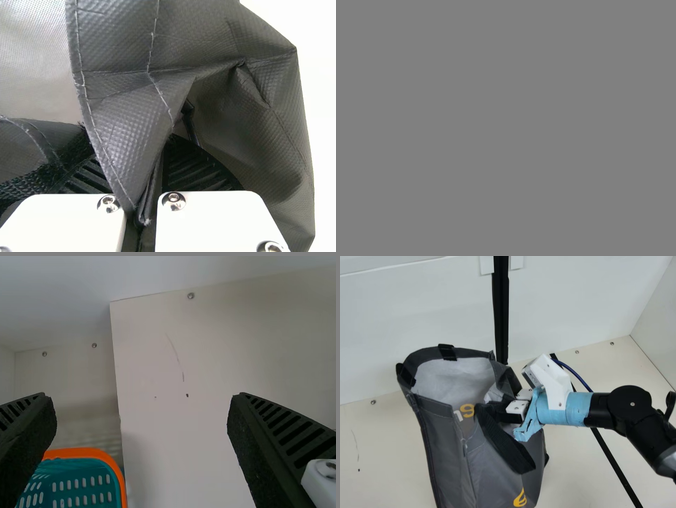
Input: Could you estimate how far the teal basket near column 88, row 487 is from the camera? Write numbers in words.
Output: forty-four centimetres
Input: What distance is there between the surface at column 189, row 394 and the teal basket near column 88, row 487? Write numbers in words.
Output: twenty-six centimetres
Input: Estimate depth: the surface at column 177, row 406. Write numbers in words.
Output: forty-three centimetres
